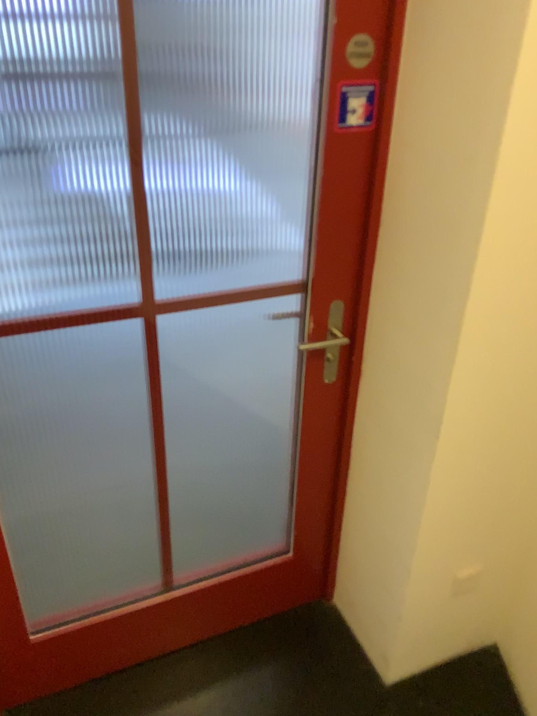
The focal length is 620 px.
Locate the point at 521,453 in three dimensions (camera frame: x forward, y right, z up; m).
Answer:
(1.43, 0.58, -0.22)

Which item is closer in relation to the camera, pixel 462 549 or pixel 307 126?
pixel 462 549

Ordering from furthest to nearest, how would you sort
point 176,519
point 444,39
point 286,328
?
point 286,328
point 176,519
point 444,39

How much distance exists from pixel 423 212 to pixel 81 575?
63.7 inches

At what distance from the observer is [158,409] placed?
4.82 feet

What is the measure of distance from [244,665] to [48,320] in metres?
1.15

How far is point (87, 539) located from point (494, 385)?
1551 millimetres

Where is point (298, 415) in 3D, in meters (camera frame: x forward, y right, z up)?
(1.67, 0.08, -0.15)

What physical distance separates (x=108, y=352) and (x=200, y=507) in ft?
3.98

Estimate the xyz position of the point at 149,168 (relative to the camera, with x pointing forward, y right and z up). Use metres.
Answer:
(2.64, -0.50, 0.80)

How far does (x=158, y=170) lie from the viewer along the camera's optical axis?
2661mm

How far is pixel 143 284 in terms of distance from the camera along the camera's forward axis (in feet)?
4.31

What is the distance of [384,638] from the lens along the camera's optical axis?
1.72 metres

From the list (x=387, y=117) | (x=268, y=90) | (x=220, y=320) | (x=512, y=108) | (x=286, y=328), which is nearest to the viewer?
(x=512, y=108)

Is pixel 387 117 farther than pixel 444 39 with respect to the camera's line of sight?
Yes

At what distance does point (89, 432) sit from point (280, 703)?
1.45 meters

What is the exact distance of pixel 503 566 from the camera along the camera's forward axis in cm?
177

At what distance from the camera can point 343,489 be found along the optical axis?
177 cm

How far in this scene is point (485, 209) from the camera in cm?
108

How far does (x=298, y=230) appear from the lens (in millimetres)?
2232

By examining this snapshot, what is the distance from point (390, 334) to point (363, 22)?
25.2 inches

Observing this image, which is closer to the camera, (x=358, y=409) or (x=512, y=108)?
(x=512, y=108)

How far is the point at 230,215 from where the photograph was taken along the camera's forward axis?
2524 millimetres
